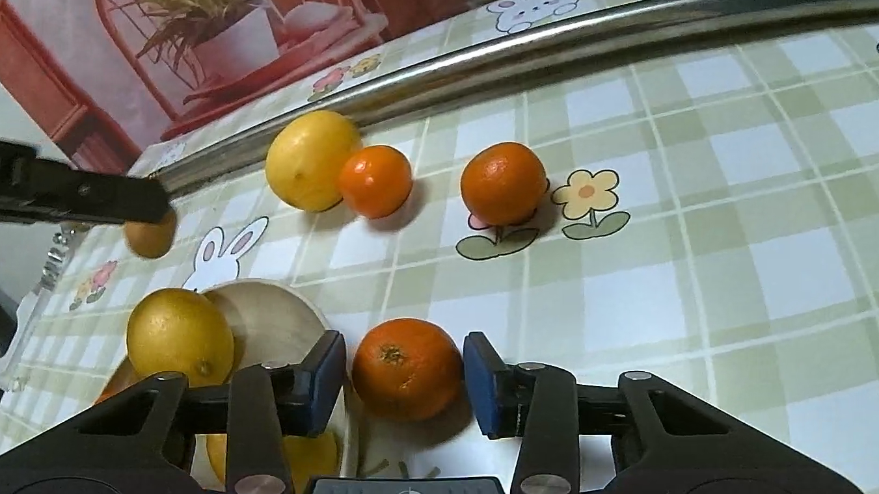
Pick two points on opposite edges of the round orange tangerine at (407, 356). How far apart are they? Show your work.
Real size ≈ 3.1 cm
Edges: (407, 318), (407, 422)
Apparent size = 422 − 318 = 104 px
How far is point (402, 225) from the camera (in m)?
0.248
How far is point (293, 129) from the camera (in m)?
0.271
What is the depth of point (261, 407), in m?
0.081
